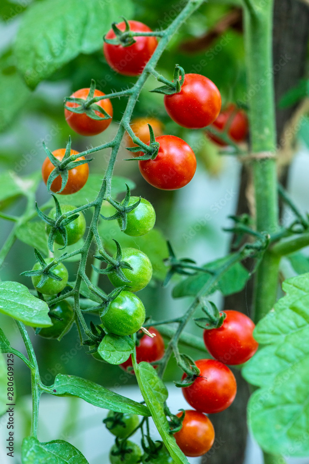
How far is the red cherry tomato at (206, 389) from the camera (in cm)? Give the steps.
Edges: (182, 388), (236, 388)
True size ≈ 2.3 cm
Size in pixels = 236 - 182 = 54 px
Focal length ≈ 1350 px
Depth = focal length · true size / size in pixels = 1350 · 2.3 / 54 = 57.5 cm
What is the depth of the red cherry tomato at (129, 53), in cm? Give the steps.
Edges: (130, 20), (130, 76)
True size ≈ 2.5 cm
Size in pixels = 76 - 20 = 56 px
Depth = focal length · true size / size in pixels = 1350 · 2.5 / 56 = 60.3 cm
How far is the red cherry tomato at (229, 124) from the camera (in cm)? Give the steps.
Edges: (243, 110), (218, 146)
True size ≈ 2.8 cm
Size in pixels = √((243 - 218)² + (146 - 110)²) = 44 px
Depth = focal length · true size / size in pixels = 1350 · 2.8 / 44 = 85.9 cm
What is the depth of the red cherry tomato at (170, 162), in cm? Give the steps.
Edges: (138, 162), (196, 162)
True size ≈ 2.4 cm
Size in pixels = 196 - 138 = 58 px
Depth = focal length · true size / size in pixels = 1350 · 2.4 / 58 = 55.9 cm
